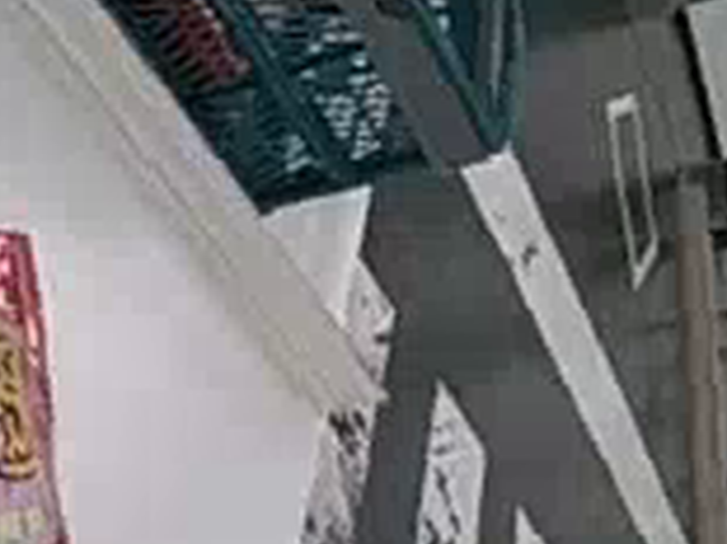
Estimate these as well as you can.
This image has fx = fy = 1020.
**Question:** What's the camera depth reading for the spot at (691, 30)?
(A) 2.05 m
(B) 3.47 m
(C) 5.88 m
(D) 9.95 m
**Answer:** D

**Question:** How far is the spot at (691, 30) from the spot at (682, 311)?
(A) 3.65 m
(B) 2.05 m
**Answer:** A

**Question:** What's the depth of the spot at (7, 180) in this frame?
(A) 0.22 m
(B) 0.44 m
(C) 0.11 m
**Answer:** B

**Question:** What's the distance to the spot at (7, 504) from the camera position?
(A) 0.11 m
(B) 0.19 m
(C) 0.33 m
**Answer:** C

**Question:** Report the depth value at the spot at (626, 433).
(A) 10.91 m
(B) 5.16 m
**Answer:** B

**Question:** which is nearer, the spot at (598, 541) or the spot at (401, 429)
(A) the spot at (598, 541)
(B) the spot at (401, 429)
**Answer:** B

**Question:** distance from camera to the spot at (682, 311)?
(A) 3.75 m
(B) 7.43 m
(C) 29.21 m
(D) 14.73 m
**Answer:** B

